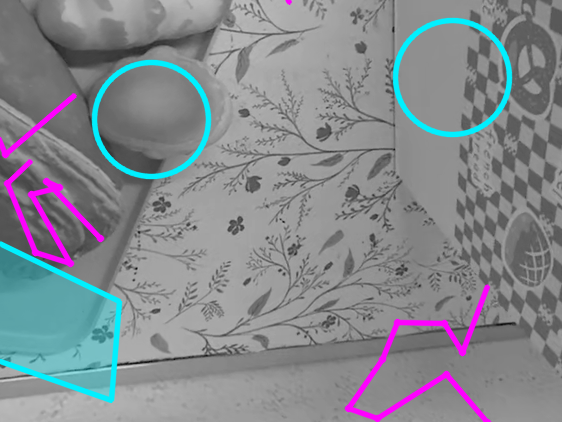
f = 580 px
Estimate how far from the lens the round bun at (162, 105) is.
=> 37.6 cm
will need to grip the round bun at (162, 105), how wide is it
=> 8.6 cm
